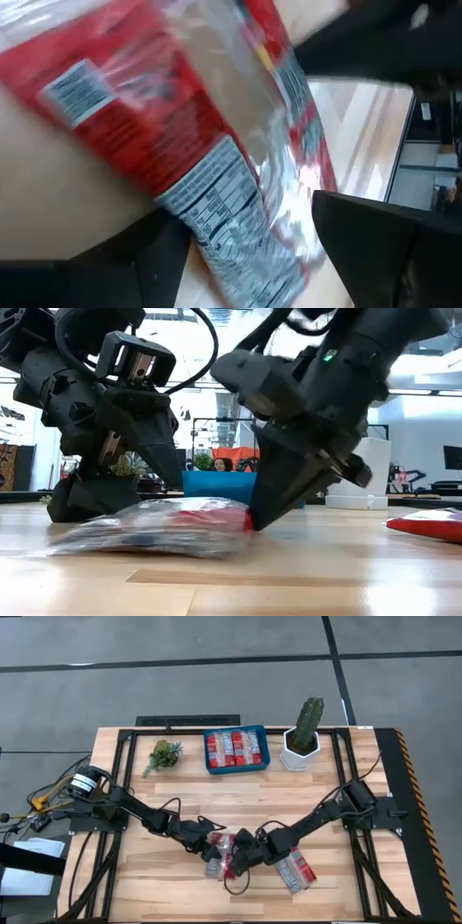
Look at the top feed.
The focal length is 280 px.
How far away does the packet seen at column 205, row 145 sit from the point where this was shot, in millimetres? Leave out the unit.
91
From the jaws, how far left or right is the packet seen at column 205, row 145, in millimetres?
16 left
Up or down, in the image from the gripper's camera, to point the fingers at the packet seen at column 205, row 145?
up
